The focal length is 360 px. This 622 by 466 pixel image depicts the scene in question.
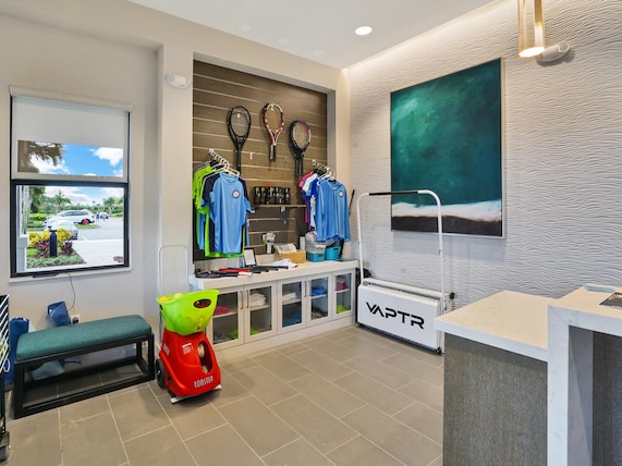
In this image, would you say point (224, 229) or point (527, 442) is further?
point (224, 229)

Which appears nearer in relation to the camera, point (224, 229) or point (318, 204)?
point (224, 229)

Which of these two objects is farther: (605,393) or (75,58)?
(75,58)

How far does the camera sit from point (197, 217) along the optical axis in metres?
3.68

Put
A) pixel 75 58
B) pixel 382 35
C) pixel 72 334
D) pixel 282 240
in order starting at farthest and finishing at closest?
pixel 282 240 → pixel 382 35 → pixel 75 58 → pixel 72 334

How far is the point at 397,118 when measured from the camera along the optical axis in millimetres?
4270

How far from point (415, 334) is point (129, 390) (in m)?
2.77

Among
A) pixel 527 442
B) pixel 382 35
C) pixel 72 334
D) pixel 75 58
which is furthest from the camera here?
pixel 382 35

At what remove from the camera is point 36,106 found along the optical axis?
3031mm

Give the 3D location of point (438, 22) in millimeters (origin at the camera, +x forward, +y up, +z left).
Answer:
(3499, 2048, -1234)

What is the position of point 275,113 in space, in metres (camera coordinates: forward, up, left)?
(4.43, 1.49, 0.45)

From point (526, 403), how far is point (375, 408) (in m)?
1.44

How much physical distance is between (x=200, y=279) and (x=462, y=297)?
268 cm

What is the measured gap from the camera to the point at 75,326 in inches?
114

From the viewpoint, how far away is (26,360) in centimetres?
245

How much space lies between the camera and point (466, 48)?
3.65 meters

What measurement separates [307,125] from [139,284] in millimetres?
2823

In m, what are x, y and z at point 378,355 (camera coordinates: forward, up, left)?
(3.65, -1.25, -0.68)

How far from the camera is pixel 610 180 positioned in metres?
2.80

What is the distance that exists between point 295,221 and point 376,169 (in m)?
1.23

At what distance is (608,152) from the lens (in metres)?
2.81

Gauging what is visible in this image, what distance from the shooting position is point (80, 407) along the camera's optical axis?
8.53 feet

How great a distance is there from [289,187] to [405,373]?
101 inches
